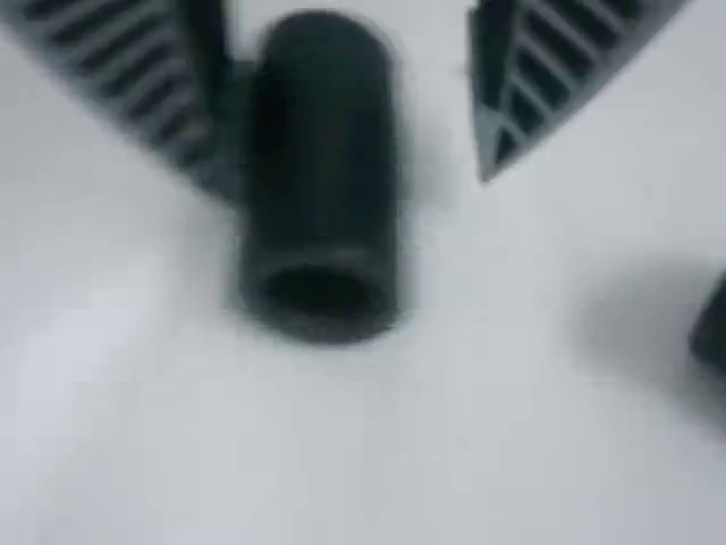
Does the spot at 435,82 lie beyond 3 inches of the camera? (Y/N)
Y
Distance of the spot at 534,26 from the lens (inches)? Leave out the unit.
2.7
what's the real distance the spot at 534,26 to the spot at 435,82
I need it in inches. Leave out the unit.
2.0
